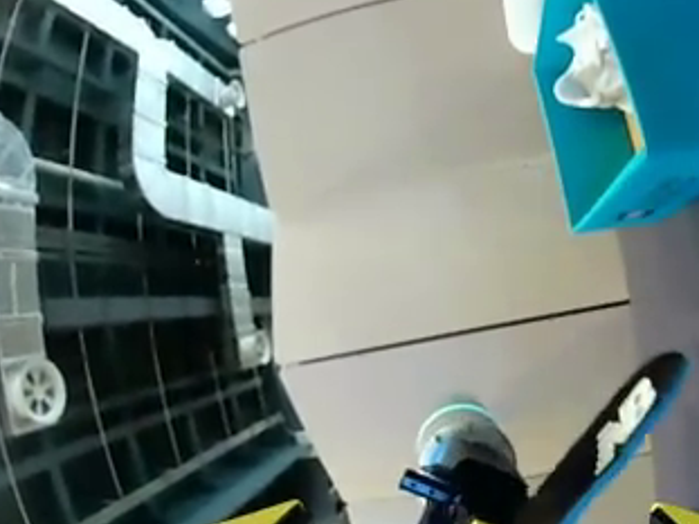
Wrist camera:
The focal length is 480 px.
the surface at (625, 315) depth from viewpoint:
149cm
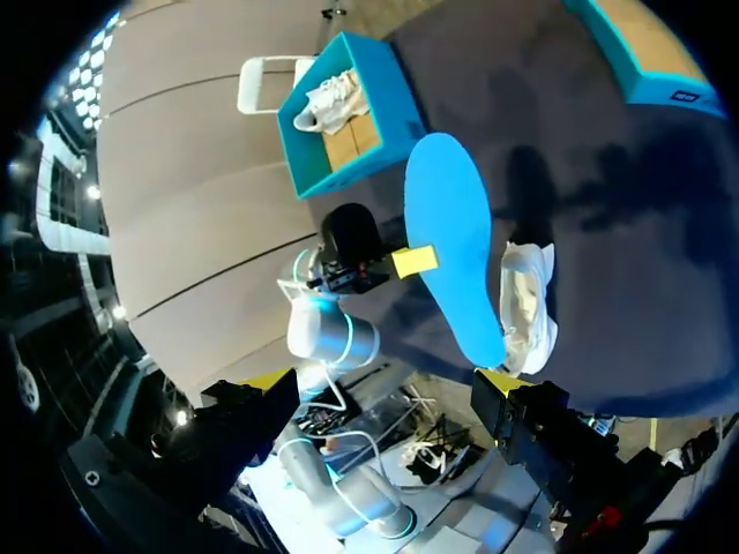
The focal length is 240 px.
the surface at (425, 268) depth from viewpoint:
23cm
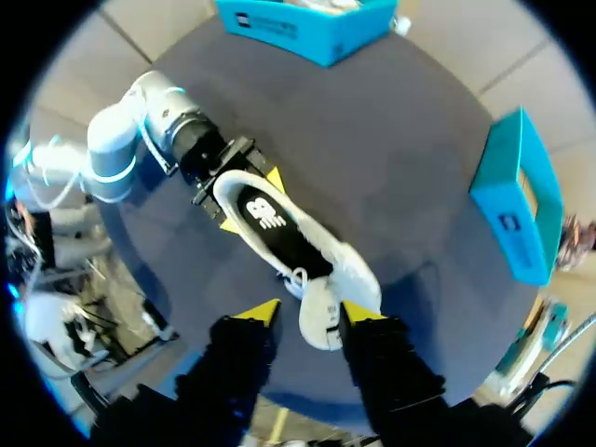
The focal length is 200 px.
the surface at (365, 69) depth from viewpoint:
32cm
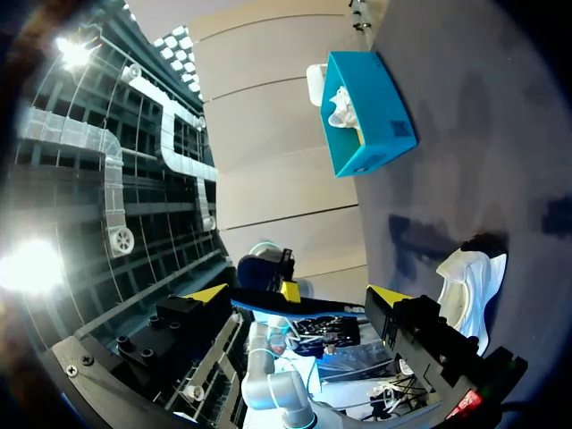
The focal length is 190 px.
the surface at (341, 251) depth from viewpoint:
191cm
